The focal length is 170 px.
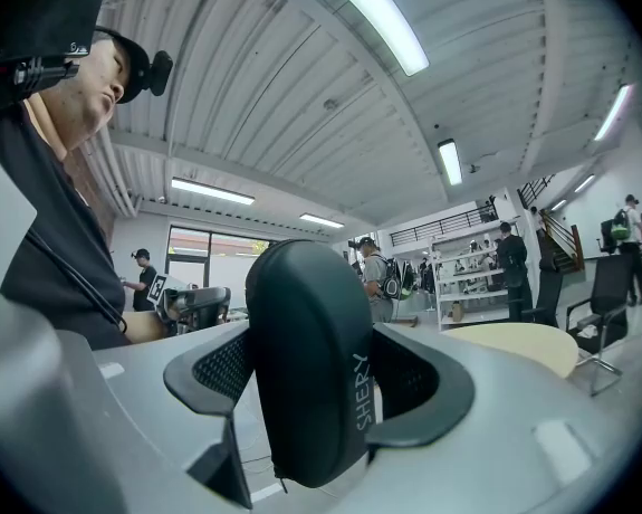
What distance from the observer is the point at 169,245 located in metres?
2.86

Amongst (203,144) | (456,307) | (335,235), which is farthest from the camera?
(335,235)

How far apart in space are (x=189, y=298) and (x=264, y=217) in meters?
3.98

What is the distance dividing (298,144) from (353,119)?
71.9 centimetres

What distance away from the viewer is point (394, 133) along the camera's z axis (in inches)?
65.91

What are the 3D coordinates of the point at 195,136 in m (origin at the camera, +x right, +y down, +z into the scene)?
(-1.429, -1.355, 1.361)

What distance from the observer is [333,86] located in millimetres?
1086

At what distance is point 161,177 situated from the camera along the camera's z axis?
1.81 meters

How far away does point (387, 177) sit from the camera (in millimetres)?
2623

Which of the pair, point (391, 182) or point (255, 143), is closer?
point (255, 143)

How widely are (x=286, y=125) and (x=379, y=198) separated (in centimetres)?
251.2

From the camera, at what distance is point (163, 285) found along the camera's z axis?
256mm

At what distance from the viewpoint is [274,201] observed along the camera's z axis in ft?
10.43

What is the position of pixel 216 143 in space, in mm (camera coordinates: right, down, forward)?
(-1247, -1336, 1536)

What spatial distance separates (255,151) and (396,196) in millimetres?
2887

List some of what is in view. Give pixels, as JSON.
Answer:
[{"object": "dark oval hard-shell case", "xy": [307, 330]}]

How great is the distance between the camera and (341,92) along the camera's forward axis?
1146mm

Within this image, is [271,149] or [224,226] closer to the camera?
[271,149]
